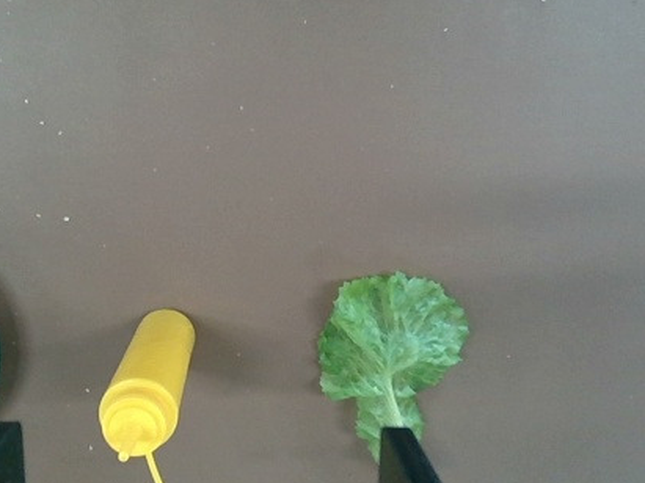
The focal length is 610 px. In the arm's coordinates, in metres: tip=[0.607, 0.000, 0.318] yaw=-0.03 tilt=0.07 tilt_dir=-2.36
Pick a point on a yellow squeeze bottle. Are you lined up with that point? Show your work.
Yellow squeeze bottle: at (140, 403)
Going straight down, the gripper lands at: (248, 227)
Gap right in the image ~ -0.058 m
Gap up in the image ~ -0.077 m
Image right, in the arm's axes = (cos(yaw), sin(yaw)) = (cos(-0.03), sin(-0.03)) = (1.000, -0.030)
Image up, in the arm's axes = (-sin(yaw), cos(yaw)) = (0.030, 1.000)
Move = gap right * image right + gap up * image up = -0.058 * (1.000, -0.030) + (-0.077) * (0.030, 1.000) = (-0.060, -0.075) m
New position = tip + move = (0.607, 0.000) + (-0.060, -0.075) = (0.547, -0.075) m
Length of the move = sqrt((-0.060)**2 + (-0.075)**2) = 0.096 m
Lined up (within 0.02 m)? 0.096 >= 0.02, so no
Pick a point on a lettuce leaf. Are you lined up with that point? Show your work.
Lettuce leaf: at (394, 333)
Going straight down, the gripper lands at: (248, 227)
Gap right in the image ~ 0.113 m
Gap up in the image ~ -0.080 m
Image right, in the arm's axes = (cos(yaw), sin(yaw)) = (cos(-0.03), sin(-0.03)) = (1.000, -0.030)
Image up, in the arm's axes = (-sin(yaw), cos(yaw)) = (0.030, 1.000)
Move = gap right * image right + gap up * image up = 0.113 * (1.000, -0.030) + (-0.080) * (0.030, 1.000) = (0.111, -0.083) m
New position = tip + move = (0.607, 0.000) + (0.111, -0.083) = (0.718, -0.083) m
Length of the move = sqrt(0.111**2 + (-0.083)**2) = 0.139 m
Lined up (within 0.02 m)? 0.139 >= 0.02, so no
